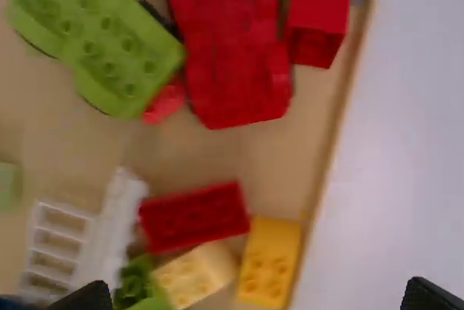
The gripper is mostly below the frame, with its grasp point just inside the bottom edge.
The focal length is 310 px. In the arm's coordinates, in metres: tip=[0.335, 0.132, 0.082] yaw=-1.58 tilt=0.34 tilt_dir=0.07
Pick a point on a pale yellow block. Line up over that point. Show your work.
Pale yellow block: pixel (196, 275)
Spot straight below the gripper: (262, 220)
Offset right in the picture: about -0.042 m
Offset up in the picture: about -0.033 m
Picture right, in the arm's axes = (cos(yaw), sin(yaw)) = (cos(-1.58), sin(-1.58)) = (-0.009, -1.000)
Picture up, in the arm's axes = (-sin(yaw), cos(yaw)) = (1.000, -0.009)
Move = offset right * picture right + offset up * picture up = -0.042 * (-0.009, -1.000) + (-0.033) * (1.000, -0.009) = (-0.033, 0.042) m
Target = tip + move = (0.335, 0.132) + (-0.033, 0.042) = (0.302, 0.174) m
Distance to move = sqrt((-0.033)^2 + 0.042^2) = 0.053 m
Lined up before the move (within 0.02 m)? 0.053 >= 0.02, so no
